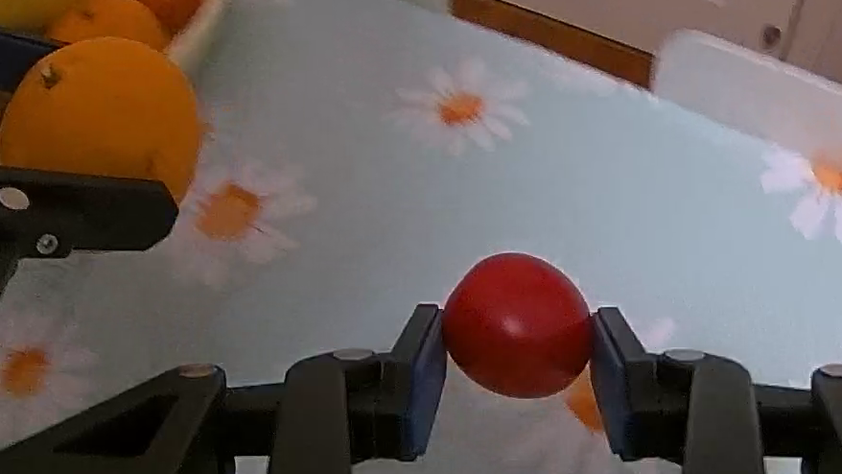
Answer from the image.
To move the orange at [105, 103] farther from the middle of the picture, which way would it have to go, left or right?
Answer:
left
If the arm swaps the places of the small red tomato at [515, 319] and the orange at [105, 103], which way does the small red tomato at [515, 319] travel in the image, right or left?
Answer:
left
